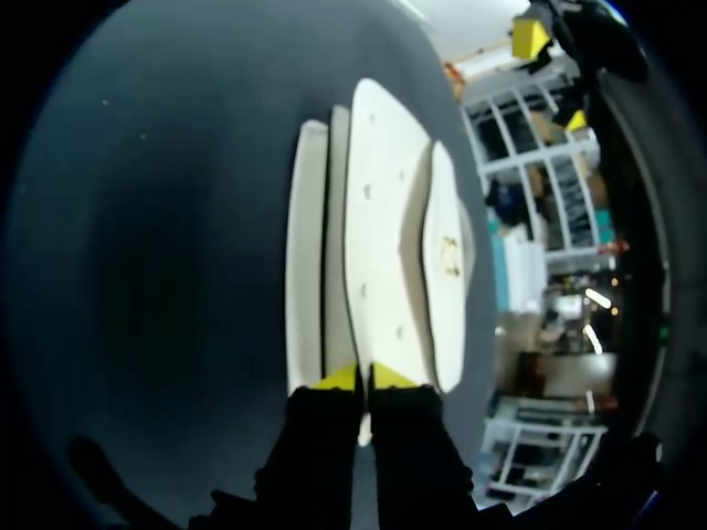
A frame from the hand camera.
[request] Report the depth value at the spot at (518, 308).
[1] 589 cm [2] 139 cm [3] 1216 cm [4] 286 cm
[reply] 2
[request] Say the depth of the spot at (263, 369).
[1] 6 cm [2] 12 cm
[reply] 2
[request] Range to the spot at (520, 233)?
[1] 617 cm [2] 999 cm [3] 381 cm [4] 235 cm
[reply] 4
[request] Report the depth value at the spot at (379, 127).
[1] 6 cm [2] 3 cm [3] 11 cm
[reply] 3
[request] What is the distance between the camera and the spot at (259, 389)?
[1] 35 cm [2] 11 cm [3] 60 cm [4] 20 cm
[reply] 2
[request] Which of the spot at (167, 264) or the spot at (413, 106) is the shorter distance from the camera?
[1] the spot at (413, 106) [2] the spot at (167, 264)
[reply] 2
